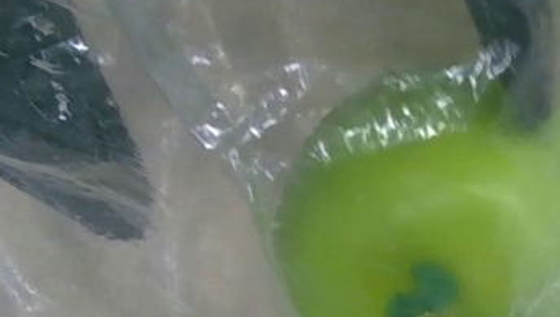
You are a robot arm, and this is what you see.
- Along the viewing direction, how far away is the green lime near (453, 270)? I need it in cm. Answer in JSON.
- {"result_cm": 10.7}
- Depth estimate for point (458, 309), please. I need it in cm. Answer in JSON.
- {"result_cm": 10.7}
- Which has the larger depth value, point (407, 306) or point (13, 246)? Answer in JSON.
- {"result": "point (13, 246)"}
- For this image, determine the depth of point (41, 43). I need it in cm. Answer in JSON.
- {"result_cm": 14.4}
